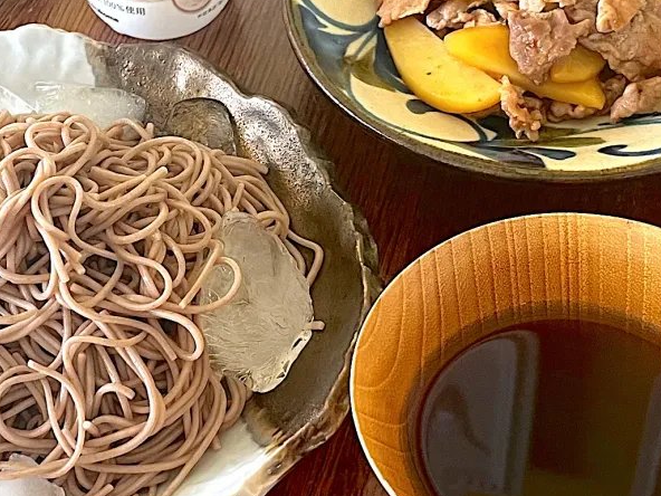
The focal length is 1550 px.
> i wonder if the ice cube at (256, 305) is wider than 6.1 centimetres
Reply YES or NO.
NO
